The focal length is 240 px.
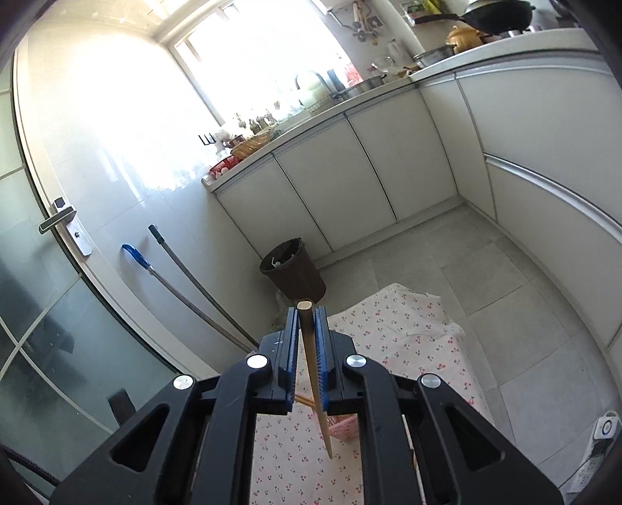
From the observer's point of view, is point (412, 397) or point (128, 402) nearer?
point (412, 397)

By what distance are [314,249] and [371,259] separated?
0.33 meters

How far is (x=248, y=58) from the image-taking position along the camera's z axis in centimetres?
130.0

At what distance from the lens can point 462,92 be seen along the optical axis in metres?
0.54

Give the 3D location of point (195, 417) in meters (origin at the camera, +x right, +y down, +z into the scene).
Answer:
(-0.036, 0.051, 0.058)

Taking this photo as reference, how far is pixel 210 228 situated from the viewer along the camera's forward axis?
109.4 centimetres

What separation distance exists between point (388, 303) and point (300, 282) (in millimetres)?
594

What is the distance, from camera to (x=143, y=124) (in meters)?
0.83

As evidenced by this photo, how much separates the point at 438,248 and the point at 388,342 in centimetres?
72.6

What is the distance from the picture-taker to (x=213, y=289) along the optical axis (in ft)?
3.12

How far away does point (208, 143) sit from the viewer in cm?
135.5

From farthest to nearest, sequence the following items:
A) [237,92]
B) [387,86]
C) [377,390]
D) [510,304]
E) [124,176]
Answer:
[237,92] > [387,86] > [124,176] > [510,304] > [377,390]

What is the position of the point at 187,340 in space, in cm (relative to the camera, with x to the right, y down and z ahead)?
(-40.8, 28.3, 70.7)

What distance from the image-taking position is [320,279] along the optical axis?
1.23 meters

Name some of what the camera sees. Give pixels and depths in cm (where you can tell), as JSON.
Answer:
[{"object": "cloth", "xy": [408, 342], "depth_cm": 47.2}, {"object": "glass door", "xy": [39, 310]}, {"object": "single wooden chopstick", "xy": [313, 368]}, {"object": "pink holder", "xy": [342, 427], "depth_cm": 32.9}]

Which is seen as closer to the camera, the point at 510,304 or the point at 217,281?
the point at 510,304

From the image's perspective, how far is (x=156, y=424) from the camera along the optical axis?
0.160ft

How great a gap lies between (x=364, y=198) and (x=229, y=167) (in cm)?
74.8
